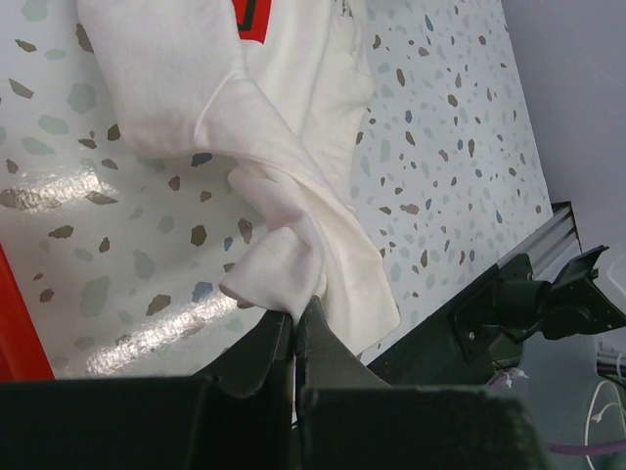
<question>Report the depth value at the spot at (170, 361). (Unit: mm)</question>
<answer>270</answer>
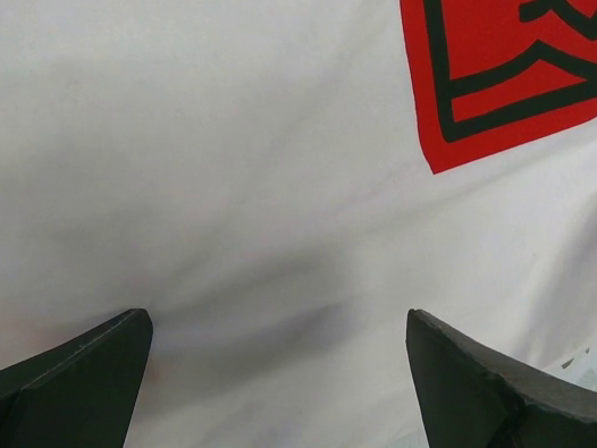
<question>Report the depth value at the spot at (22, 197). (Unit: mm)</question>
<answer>129</answer>
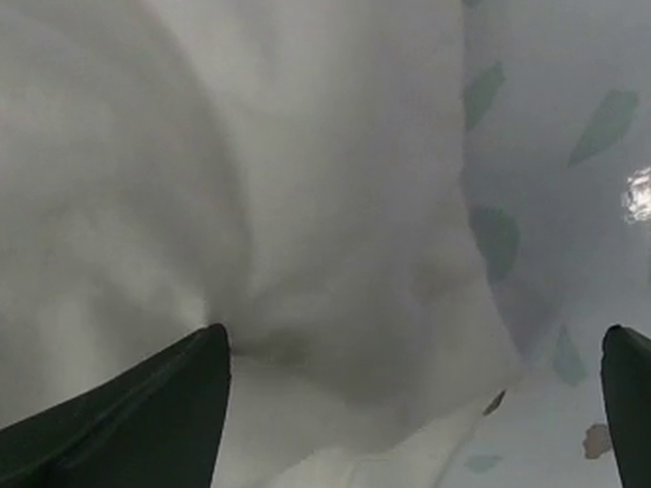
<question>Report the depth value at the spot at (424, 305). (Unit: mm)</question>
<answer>163</answer>
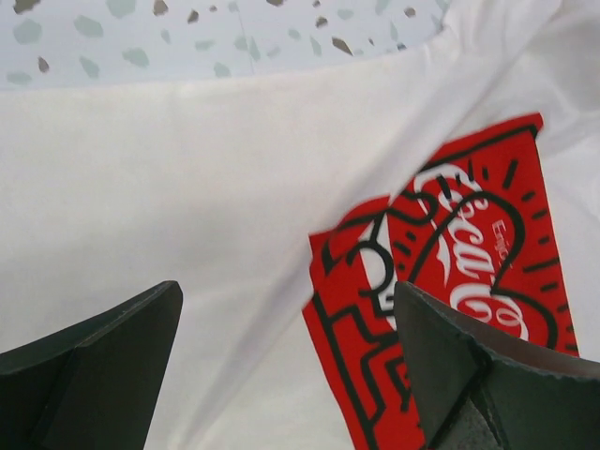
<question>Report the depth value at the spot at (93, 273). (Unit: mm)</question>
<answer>216</answer>
